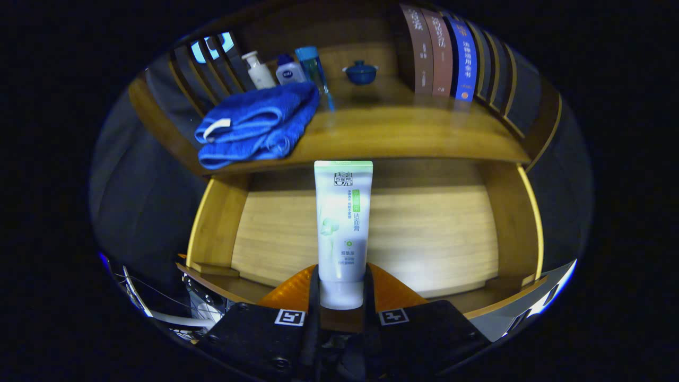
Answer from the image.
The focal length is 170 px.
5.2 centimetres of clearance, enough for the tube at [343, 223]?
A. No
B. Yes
B. Yes
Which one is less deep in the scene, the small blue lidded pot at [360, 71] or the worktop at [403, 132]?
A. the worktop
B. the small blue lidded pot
A. the worktop
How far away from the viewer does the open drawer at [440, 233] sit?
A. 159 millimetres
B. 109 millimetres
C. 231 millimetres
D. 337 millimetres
C. 231 millimetres
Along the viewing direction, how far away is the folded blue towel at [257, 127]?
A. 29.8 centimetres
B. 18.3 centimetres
B. 18.3 centimetres
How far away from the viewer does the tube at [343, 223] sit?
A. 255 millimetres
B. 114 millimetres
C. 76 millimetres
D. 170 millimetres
B. 114 millimetres
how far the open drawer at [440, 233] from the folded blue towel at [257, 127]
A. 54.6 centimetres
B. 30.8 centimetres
B. 30.8 centimetres
